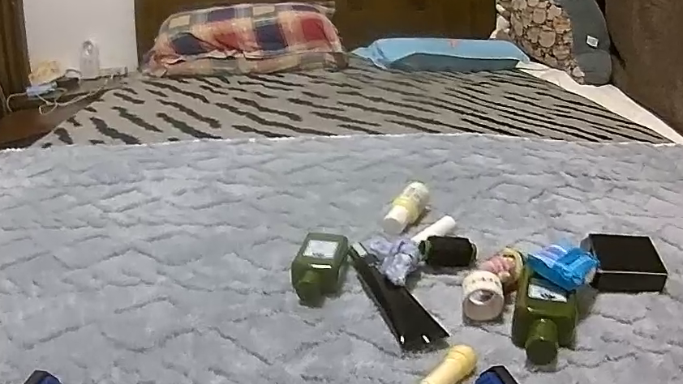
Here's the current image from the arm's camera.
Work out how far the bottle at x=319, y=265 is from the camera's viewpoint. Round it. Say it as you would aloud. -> forty-one centimetres
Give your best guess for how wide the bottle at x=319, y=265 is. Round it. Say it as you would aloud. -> four centimetres
